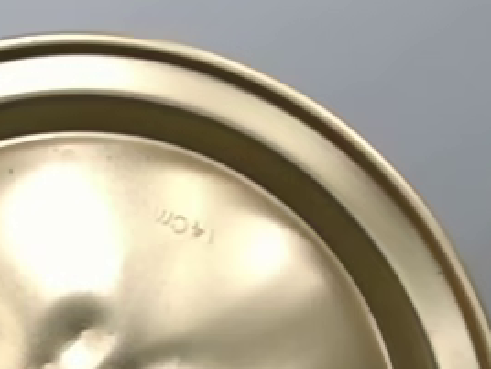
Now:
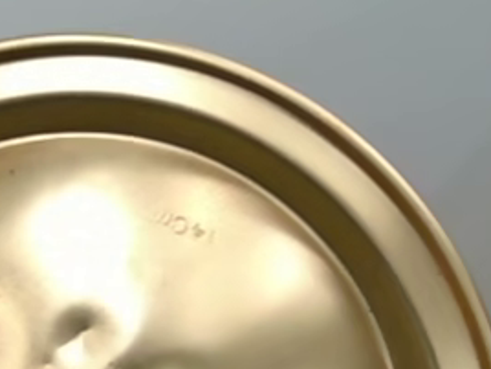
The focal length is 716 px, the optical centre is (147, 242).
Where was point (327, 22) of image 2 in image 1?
[364, 77]
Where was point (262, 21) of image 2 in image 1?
[302, 79]
